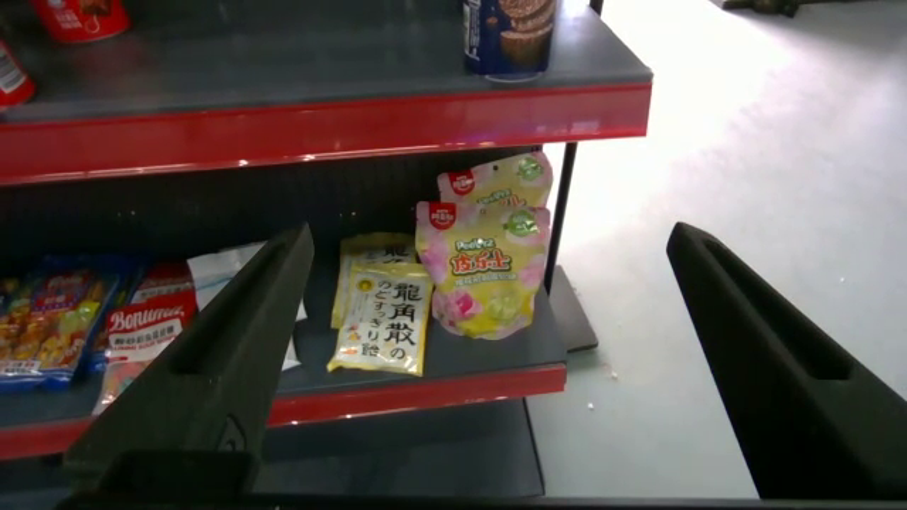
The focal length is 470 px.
the yellow packet near (383, 332) how wide

Around 11.7 cm across.

Do you think the red can near (80, 20) or the yellow packet near (383, 332) is closer to the camera?

Going with the red can.

